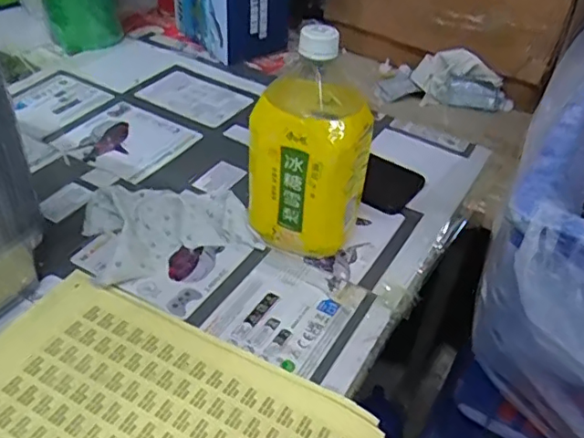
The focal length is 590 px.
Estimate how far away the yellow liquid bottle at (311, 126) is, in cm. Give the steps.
Endpoints: (328, 24), (287, 252)
True span ~ 20.3 cm
Apparent span = sqrt((328 - 287)**2 + (252 - 24)**2) = 232 px
Distance from the camera = focal length * true span / apparent span = 590 * 20.3 / 232 = 51.6 cm
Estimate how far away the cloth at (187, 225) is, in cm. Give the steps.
Endpoints: (82, 235), (237, 197)
True span ~ 14.9 cm
Apparent span = sqrt((237 - 82)**2 + (235 - 197)**2) = 160 px
Distance from the camera = focal length * true span / apparent span = 590 * 14.9 / 160 = 54.9 cm
